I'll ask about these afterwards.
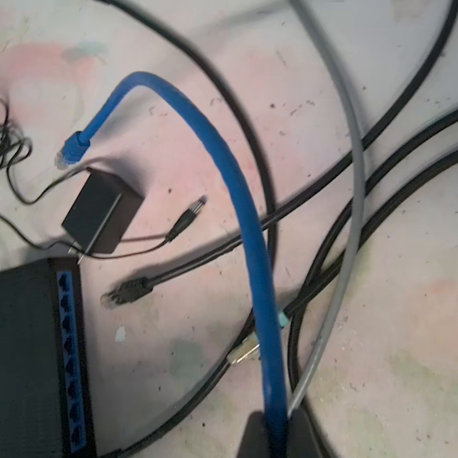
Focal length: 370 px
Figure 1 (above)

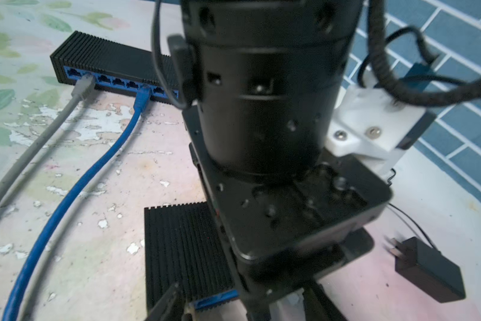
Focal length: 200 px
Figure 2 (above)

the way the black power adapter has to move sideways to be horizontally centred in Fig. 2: left.
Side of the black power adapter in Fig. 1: left.
